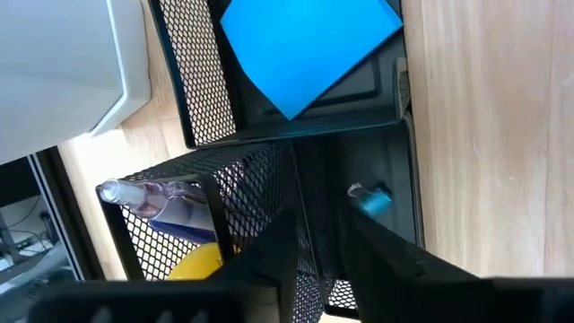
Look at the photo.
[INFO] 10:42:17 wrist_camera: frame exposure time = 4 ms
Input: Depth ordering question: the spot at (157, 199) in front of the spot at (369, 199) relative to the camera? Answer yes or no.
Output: Yes.
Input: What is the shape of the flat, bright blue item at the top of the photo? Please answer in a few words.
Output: Roughly square, with four sides
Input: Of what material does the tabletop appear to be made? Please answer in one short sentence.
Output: The tabletop appears to be made of light-coloured wood.
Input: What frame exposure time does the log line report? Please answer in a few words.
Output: 4 ms
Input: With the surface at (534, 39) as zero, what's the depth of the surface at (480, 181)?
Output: Approx. 23 mm.
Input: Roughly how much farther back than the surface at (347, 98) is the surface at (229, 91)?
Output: Approx. 25 mm.
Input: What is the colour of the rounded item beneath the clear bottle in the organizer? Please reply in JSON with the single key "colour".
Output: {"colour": "yellow"}
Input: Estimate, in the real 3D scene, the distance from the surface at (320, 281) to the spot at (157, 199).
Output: Approx. 113 mm.
